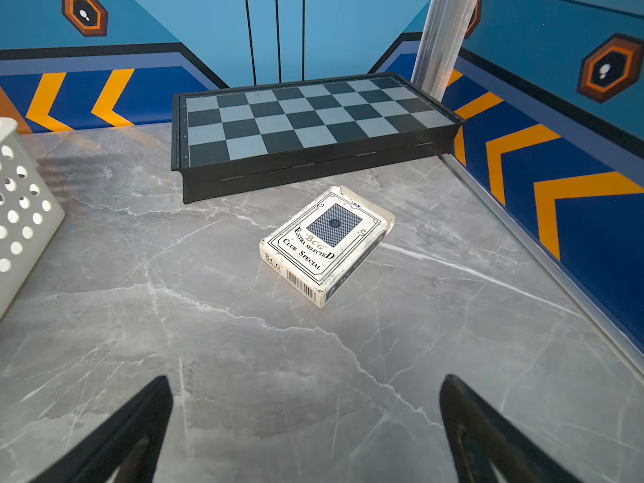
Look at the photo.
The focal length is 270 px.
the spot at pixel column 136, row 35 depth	32.0 cm
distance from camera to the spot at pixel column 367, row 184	29.3 cm
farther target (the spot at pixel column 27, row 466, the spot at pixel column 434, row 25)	the spot at pixel column 434, row 25
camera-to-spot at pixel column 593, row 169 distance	24.6 cm
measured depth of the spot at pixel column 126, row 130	34.0 cm
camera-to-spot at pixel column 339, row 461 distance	14.4 cm
